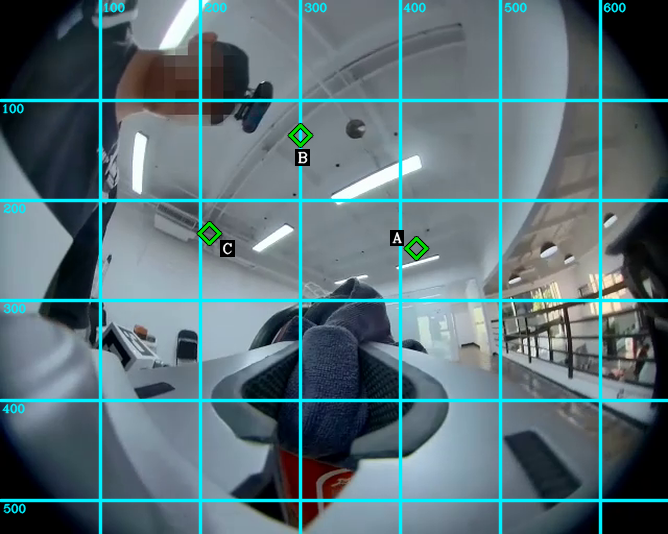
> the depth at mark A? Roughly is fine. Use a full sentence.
In this image, the depth of mark A is roughly 4.8 m.
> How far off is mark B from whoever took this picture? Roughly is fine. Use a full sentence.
Looking through the camera, mark B is about 2.0 m away.
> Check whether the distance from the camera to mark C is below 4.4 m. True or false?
true
